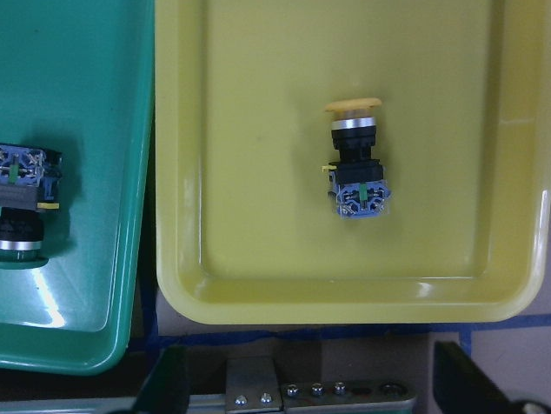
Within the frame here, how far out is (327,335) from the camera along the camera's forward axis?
30.3cm

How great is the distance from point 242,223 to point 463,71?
19.2 centimetres

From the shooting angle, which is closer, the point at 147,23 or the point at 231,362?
the point at 147,23

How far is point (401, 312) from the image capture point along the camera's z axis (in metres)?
0.273

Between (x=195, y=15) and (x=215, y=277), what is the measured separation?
0.179m

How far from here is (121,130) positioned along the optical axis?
277 mm

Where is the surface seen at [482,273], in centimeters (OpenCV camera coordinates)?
(15.5, 5.0, 30.0)

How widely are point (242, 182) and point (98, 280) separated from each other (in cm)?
12.2

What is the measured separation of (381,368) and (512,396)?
4.36 inches

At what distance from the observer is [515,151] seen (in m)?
0.280

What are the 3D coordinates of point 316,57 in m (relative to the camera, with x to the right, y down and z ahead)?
(0.029, -0.104, 0.281)

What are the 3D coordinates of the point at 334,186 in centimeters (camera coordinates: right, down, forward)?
(4.0, -1.4, 27.5)

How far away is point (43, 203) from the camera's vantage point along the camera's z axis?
0.829ft

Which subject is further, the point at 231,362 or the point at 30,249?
the point at 231,362

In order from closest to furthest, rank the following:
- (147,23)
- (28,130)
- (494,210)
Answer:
(147,23)
(28,130)
(494,210)

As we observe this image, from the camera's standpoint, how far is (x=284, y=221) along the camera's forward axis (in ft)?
0.954

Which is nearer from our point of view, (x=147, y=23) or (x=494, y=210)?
(x=147, y=23)

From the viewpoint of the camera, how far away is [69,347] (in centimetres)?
27.5

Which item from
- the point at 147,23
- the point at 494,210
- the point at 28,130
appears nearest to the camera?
the point at 147,23

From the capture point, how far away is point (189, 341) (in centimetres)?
29.6

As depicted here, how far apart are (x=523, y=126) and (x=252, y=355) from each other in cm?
25.1

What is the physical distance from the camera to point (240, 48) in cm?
27.7

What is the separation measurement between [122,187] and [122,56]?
0.288ft
